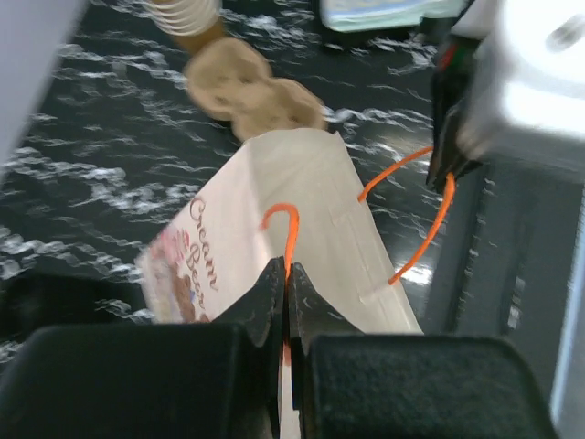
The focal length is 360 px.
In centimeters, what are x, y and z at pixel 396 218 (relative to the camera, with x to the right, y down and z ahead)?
(14.0, -0.6, 48.6)

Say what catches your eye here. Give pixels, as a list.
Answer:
- orange handle [292, 228]

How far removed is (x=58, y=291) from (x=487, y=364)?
534 millimetres

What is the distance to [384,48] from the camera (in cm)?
54.5

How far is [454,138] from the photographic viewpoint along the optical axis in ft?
0.631

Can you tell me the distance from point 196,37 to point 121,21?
237 mm

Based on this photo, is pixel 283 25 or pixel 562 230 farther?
pixel 283 25

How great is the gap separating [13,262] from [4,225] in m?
0.067

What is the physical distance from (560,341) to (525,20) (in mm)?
81

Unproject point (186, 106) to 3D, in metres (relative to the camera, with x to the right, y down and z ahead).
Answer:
(-0.174, -0.188, 0.573)

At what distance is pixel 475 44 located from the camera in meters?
0.134

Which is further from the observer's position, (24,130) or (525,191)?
(24,130)

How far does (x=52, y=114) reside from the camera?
60.9 centimetres

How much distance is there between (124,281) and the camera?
522 mm

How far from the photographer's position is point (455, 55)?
14.1cm

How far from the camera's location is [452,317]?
1.480ft

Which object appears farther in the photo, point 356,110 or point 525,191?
point 356,110

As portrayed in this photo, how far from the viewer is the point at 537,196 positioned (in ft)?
1.520
